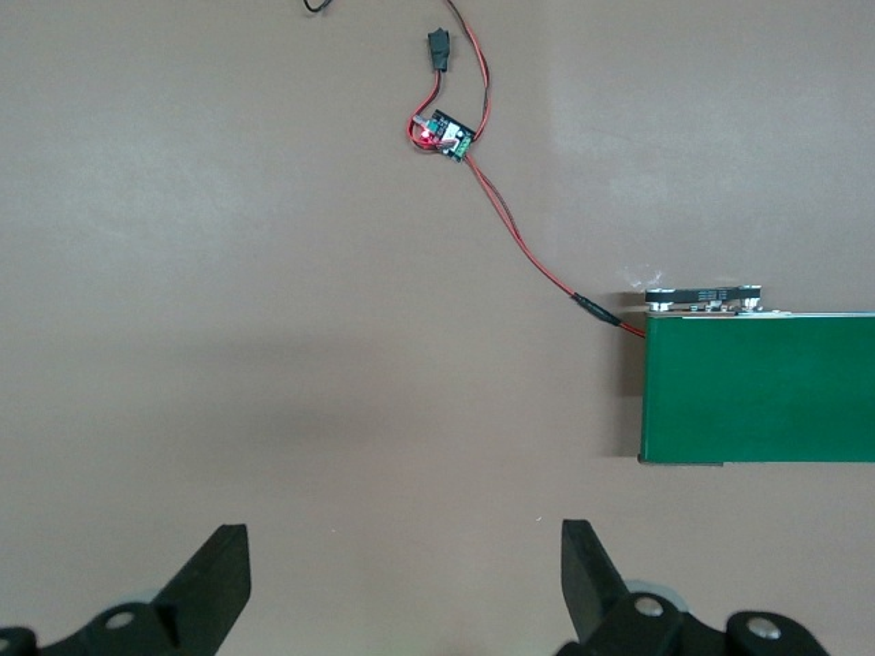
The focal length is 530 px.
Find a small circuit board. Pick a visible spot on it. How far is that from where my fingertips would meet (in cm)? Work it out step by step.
Where the fingertips would meet: pixel (408, 534), depth ~ 16.4 cm
Small circuit board: pixel (442, 126), depth ~ 54.9 cm
Forward = object depth - fingertip depth = 54.9 - 16.4 = 38.5 cm
Right of the fingertips ~ 1.1 cm
Down from the fingertips ~ -27.8 cm
Straight-line distance = sqrt(forward**2 + right**2 + down**2) = sqrt(38.5**2 + 1.1**2 + (-27.8)**2) = 47.5 cm
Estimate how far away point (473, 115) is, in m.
0.555
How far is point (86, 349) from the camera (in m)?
0.626
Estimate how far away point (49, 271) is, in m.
0.612
